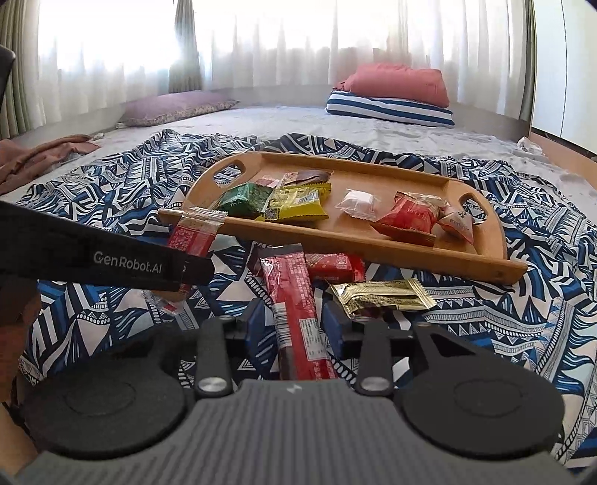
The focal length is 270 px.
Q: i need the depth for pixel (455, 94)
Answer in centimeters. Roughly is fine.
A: 129 centimeters.
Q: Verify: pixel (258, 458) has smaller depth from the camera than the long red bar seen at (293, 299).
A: Yes.
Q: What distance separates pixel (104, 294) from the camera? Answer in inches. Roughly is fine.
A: 7 inches.
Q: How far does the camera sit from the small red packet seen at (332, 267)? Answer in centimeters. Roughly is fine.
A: 21 centimeters.
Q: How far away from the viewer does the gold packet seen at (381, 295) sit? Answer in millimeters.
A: 185 millimeters.
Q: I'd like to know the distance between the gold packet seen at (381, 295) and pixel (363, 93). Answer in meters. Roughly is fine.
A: 1.29 meters.
